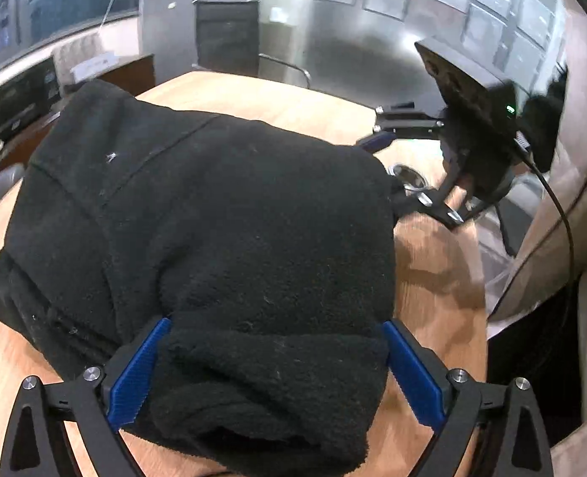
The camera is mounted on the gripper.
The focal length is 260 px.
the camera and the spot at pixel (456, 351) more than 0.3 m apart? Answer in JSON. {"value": false}
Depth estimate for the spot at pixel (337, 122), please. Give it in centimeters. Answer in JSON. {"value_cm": 41.0}
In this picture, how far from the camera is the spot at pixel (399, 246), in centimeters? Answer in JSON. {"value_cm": 24.7}
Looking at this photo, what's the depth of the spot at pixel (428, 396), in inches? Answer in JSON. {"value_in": 2.5}
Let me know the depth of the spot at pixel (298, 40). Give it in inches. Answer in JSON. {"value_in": 53.8}
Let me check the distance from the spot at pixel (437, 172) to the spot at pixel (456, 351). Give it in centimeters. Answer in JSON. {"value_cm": 29.8}
